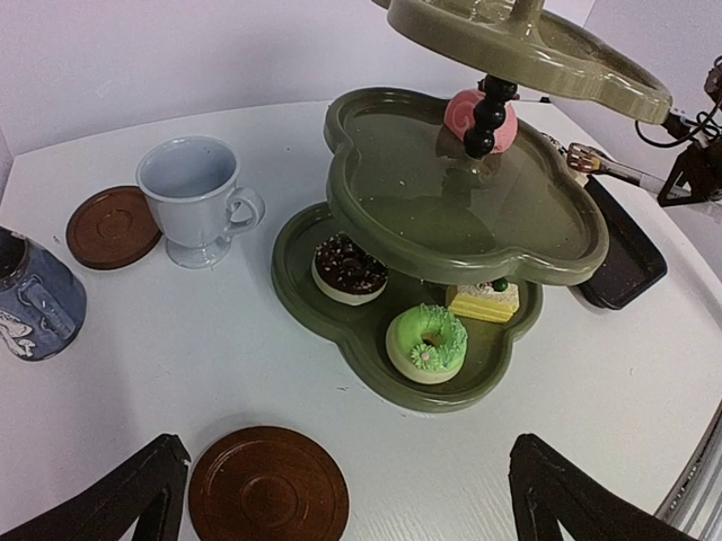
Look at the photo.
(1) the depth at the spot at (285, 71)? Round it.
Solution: 53 cm.
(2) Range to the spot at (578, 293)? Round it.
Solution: 41 cm.
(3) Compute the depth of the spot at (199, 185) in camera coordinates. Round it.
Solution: 32 cm.
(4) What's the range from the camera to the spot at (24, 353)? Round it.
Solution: 23 cm.
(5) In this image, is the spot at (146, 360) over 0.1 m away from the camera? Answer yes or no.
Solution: Yes.
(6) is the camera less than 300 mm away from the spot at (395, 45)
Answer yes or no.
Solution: No.
